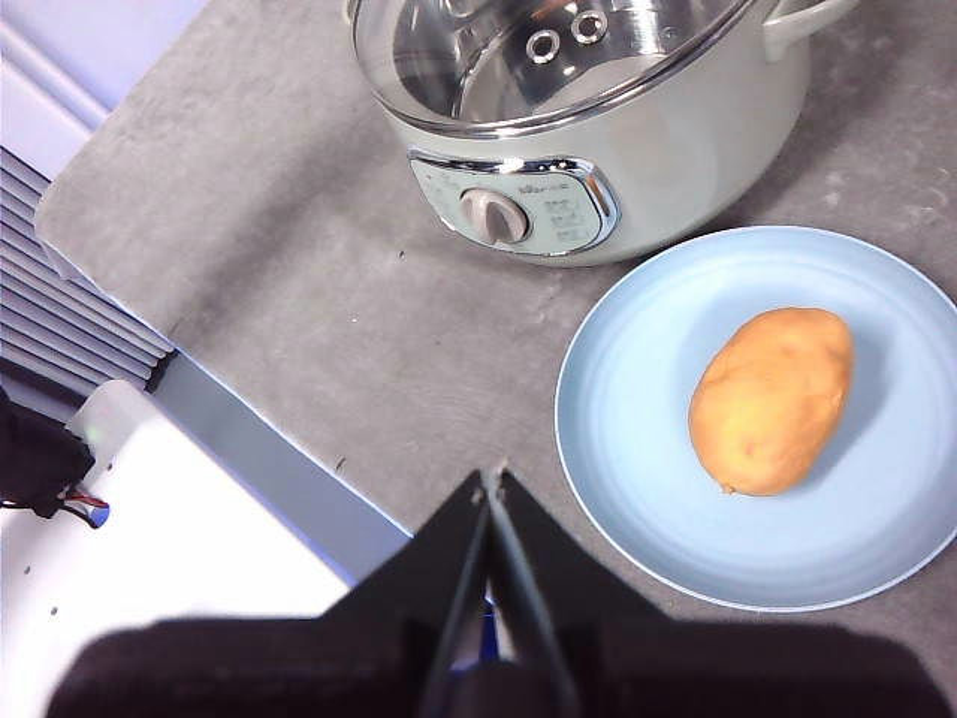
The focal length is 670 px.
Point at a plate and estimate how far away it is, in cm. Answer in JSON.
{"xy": [823, 545], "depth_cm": 31.1}
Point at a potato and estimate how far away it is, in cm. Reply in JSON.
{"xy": [769, 397], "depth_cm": 29.3}
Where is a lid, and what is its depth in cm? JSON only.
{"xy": [470, 68], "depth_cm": 45.8}
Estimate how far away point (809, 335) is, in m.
0.301
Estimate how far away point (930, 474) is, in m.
0.306
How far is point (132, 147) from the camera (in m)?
0.702
